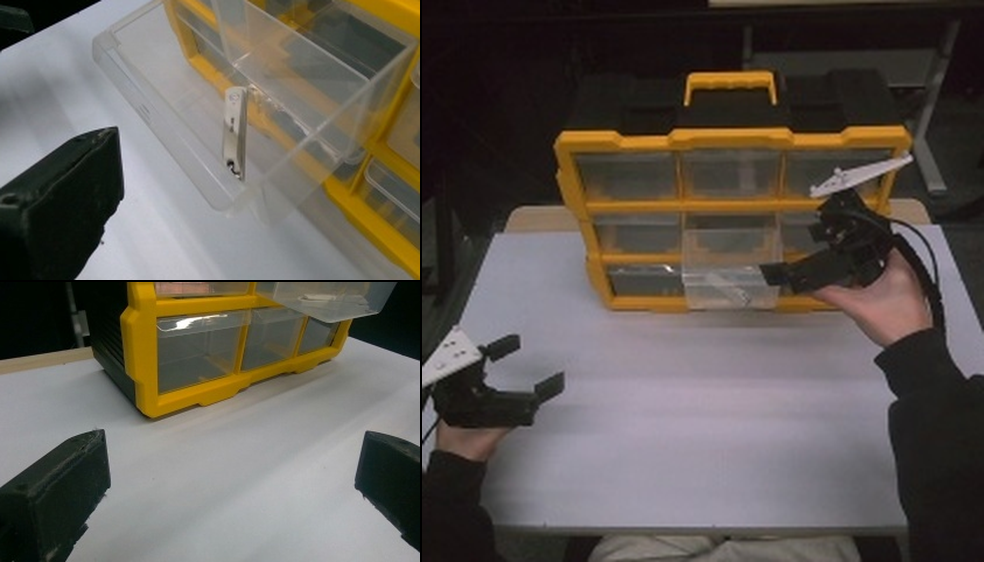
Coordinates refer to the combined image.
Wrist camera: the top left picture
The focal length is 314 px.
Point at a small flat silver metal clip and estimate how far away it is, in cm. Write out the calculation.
Position in the image: (234, 131)
Edges: (222, 133), (246, 134)
Size in pixels = √((246 − 222)² + (134 − 133)²) = 24 px
Actual size ≈ 1.5 cm
Depth = focal length × actual size / size in pixels = 314 × 1.5 / 24 = 19.6 cm
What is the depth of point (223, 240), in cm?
28.7
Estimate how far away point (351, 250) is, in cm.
27.1
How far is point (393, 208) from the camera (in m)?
0.235
